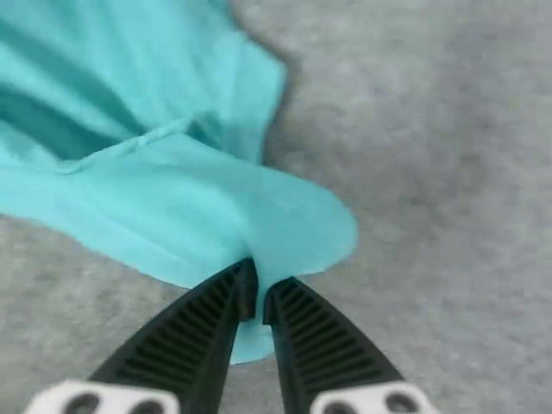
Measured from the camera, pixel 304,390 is 8 centimetres away.
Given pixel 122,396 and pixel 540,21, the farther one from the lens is pixel 540,21.
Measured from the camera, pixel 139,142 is 16 centimetres away.
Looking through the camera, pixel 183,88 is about 18 centimetres away.
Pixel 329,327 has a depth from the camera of 10 centimetres.
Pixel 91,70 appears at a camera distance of 17 centimetres.
